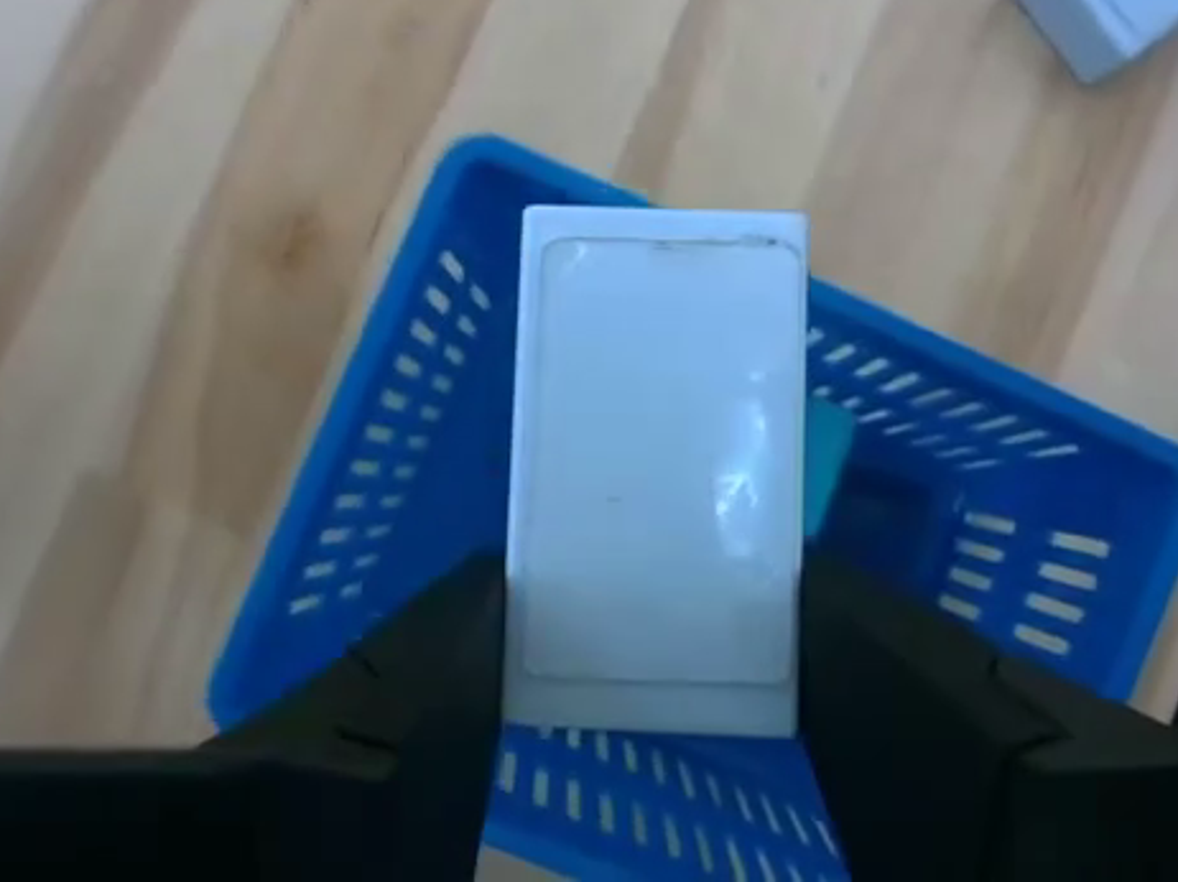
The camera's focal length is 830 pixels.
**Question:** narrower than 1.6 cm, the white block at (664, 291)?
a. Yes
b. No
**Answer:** b.

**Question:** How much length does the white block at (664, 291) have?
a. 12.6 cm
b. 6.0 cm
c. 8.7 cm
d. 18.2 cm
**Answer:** b.

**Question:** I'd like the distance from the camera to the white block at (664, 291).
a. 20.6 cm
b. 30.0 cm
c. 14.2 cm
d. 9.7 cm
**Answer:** d.

